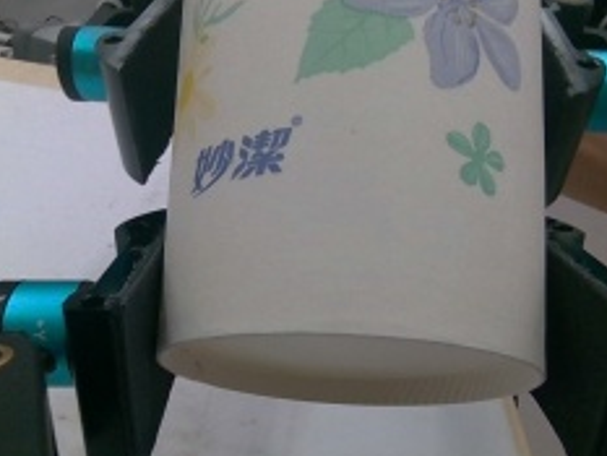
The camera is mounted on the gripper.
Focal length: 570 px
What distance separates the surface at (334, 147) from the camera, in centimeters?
Roughly 6 cm.
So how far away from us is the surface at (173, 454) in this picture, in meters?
Roughly 0.22 m.
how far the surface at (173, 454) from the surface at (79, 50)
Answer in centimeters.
Roughly 17 cm.
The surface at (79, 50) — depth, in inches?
Roughly 4 in.
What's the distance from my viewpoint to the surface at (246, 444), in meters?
Roughly 0.24 m.
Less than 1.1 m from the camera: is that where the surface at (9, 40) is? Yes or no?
No.
